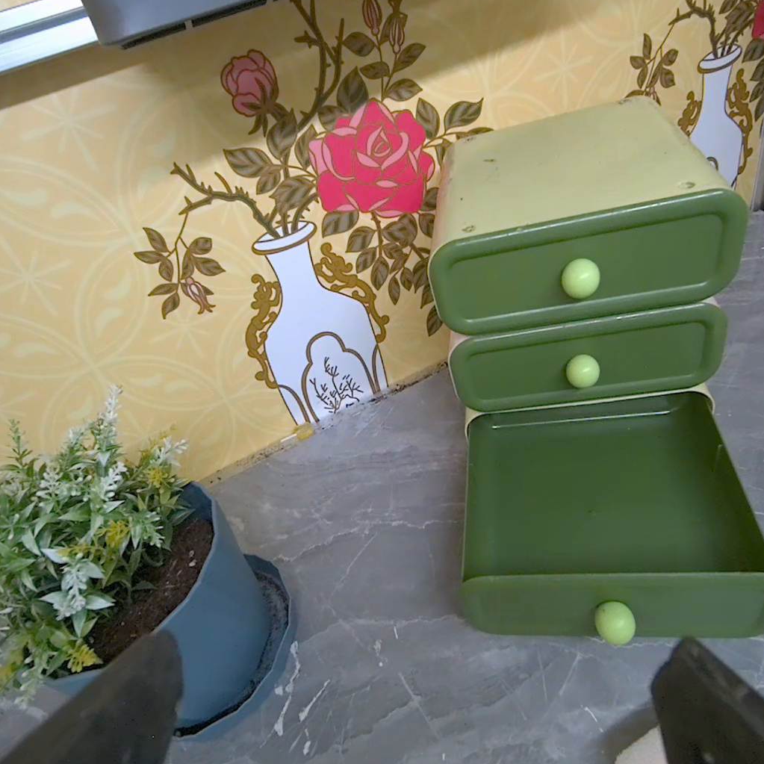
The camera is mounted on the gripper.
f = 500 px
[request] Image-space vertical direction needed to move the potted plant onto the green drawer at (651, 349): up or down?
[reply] up
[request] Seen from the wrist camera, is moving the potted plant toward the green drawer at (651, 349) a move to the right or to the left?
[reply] right
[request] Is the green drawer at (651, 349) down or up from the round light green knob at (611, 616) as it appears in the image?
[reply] up
